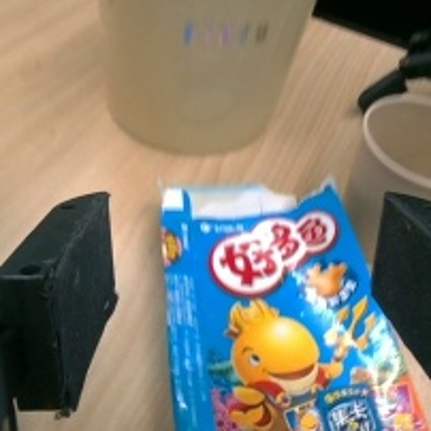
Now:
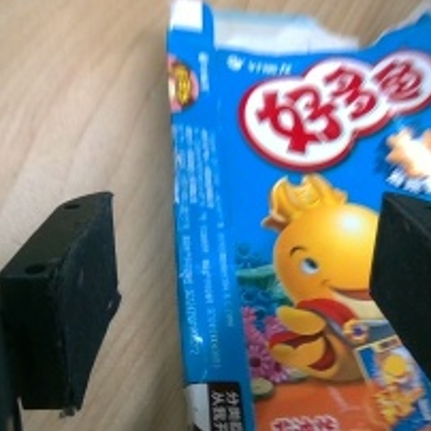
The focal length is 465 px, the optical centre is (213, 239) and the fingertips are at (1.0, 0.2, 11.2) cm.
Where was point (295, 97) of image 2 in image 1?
[245, 247]
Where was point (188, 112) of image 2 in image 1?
[175, 265]
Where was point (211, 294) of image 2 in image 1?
[191, 381]
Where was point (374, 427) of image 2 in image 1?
out of view
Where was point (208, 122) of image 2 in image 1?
[188, 270]
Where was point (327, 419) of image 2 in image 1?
out of view
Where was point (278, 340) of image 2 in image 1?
[234, 408]
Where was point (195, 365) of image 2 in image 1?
[182, 425]
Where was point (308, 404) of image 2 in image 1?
out of view
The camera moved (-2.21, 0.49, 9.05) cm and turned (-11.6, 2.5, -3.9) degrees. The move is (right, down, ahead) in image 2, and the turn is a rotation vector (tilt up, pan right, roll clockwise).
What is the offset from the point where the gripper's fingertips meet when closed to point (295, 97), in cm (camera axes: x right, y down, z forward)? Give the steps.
In image 1: (245, 247)
Lens distortion: small
Corrected for the turn = (245, 247) rotated by (11.6, -2.5, 3.9) degrees = (228, 154)
Shift in x = 228 − 295 = -67 px
Pixels from centre = 228 − 213 = 15 px
Depth = (focal length × move right − pixels from centre × move ahead) ÷ shift = (465 × (-2.21) − 15 × 9.05) ÷ (-67) = (-1027.65 − 135.75) ÷ (-67) = -1163.4 ÷ (-67) = 17.4 cm
Right of the camera = (x − centre x) × depth ÷ focal length = (295 − 213) × 17.4 ÷ 465 = 3.1 cm
Down from the camera = (y − centre y) × depth ÷ focal length = (97 − 239) × 17.4 ÷ 465 = -5.3 cm
From the fingertips = (right, down, depth) − fingertips = (3.1, -5.3, 17.4) − (1.0, 0.2, 11.2) = (2.1, -5.5, 6.2) cm
Between the fingers? no
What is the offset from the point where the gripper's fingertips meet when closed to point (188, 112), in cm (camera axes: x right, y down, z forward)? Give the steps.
In image 1: (175, 265)
Lens distortion: small
Corrected for the turn = (175, 265) rotated by (11.6, -2.5, 3.9) degrees = (155, 167)
Shift in y = 167 − 112 = 55 px
Pixels from centre = 167 − 239 = -72 px
Depth = (focal length × move down − pixels from centre × move ahead) ÷ shift = (465 × 0.49 − (-72) × 9.05) ÷ 55 = (227.85 − (-651.6)) ÷ 55 = 879.45 ÷ 55 = 16.0 cm
Right of the camera = (x − centre x) × depth ÷ focal length = (188 − 213) × 16.0 ÷ 465 = -0.9 cm
Down from the camera = (y − centre y) × depth ÷ focal length = (112 − 239) × 16.0 ÷ 465 = -4.4 cm
From the fingertips = (right, down, depth) − fingertips = (-0.9, -4.4, 16.0) − (1.0, 0.2, 11.2) = (-1.9, -4.6, 4.8) cm
Between the fingers? no
